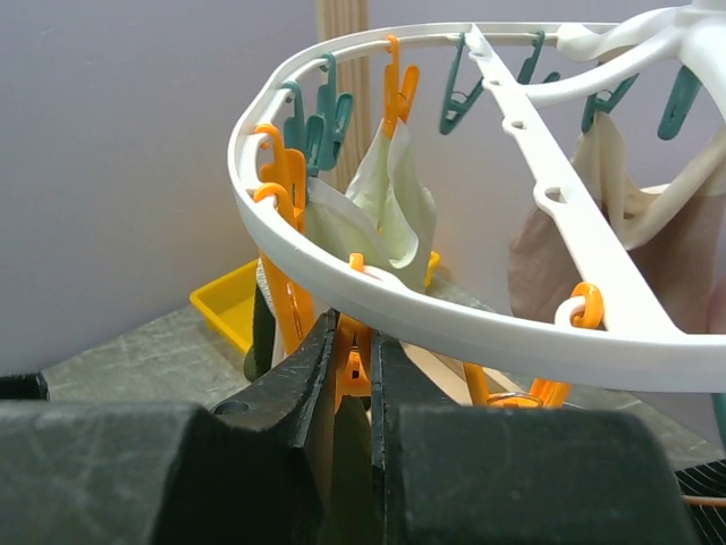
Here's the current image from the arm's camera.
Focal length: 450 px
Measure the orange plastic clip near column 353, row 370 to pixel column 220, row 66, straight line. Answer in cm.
roughly 68.6 centimeters

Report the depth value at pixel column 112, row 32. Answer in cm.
roughly 58.2 centimeters

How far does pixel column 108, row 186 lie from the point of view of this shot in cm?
roughly 66.1 centimeters

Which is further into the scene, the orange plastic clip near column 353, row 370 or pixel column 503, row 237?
pixel column 503, row 237

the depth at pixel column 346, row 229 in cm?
roughly 30.1 centimeters

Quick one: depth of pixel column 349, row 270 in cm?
roughly 12.1 centimeters

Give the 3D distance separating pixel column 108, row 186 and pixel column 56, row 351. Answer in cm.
roughly 28.7 centimeters

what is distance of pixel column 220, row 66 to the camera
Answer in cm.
roughly 68.8 centimeters

